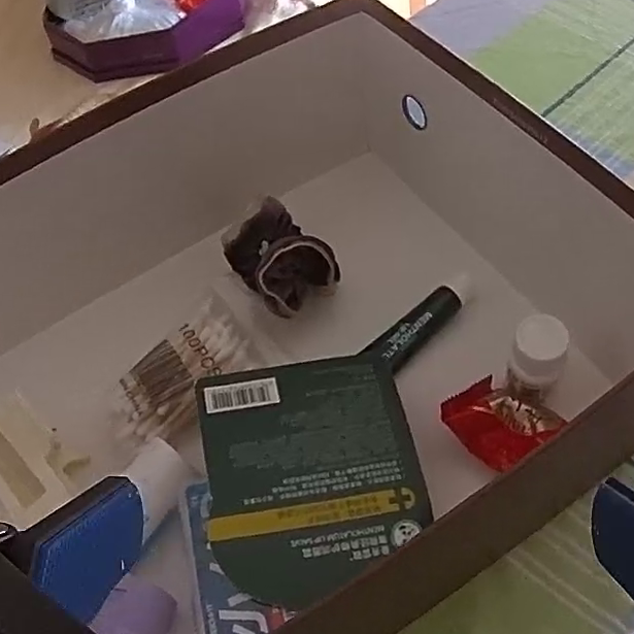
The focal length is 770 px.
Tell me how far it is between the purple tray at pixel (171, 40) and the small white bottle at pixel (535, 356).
Roughly 81.9 cm

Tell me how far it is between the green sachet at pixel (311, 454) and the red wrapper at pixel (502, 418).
Roughly 8.6 cm

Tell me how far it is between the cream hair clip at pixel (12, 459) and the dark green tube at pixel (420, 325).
Roughly 21.2 cm

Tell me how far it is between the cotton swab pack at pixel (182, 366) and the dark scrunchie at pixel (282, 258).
Roughly 7.1 cm

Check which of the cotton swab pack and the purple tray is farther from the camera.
The purple tray

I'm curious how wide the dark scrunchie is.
Roughly 5.3 cm

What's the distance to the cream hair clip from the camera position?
Roughly 33.7 cm

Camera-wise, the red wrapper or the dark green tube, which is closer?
The red wrapper

